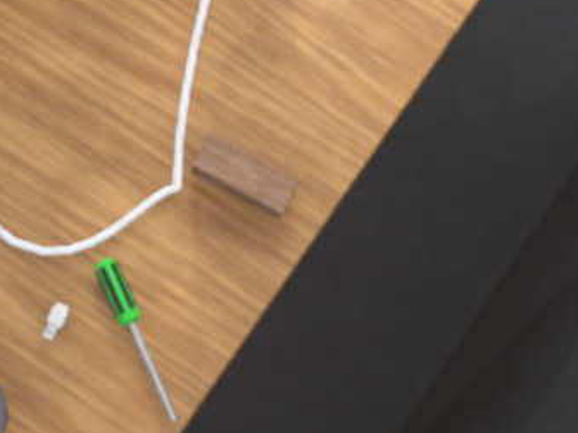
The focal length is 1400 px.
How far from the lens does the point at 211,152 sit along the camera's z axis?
1.111 m

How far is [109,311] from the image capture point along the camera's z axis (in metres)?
1.130

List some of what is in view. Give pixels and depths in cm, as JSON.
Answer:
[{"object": "screwdriver", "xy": [130, 318], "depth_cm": 111.3}]

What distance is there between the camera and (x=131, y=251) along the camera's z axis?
3.730 ft

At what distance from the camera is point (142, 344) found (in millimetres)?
1117

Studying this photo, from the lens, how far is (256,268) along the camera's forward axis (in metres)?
1.146

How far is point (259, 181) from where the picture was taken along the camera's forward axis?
1.113 metres

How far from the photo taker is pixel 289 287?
1.887 m

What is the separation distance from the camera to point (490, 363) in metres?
1.648
